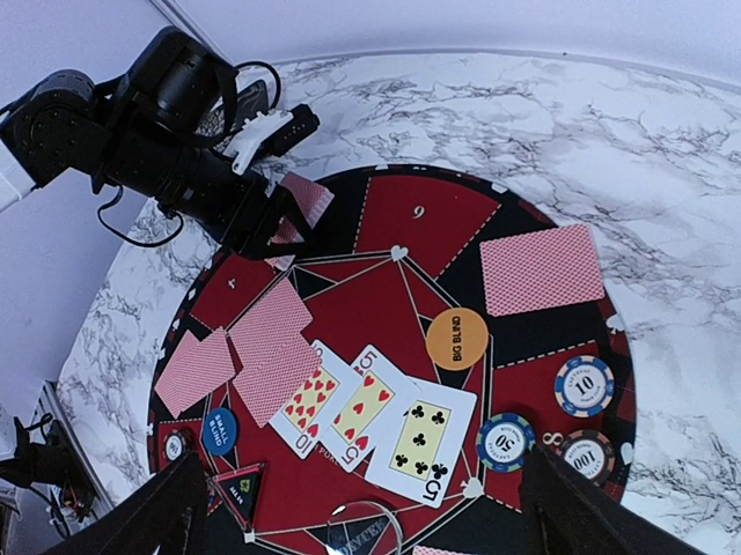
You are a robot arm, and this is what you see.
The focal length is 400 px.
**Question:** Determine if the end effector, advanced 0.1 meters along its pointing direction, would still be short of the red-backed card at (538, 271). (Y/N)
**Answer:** Y

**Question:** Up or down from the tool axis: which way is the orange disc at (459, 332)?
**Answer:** down

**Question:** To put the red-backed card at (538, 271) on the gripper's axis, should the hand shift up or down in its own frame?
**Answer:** down

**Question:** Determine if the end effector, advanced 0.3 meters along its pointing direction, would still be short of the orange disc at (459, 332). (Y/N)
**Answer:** N

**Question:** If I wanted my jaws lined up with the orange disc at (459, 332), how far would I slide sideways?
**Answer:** 7.4 centimeters right

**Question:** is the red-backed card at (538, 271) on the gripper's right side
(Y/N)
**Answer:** Y

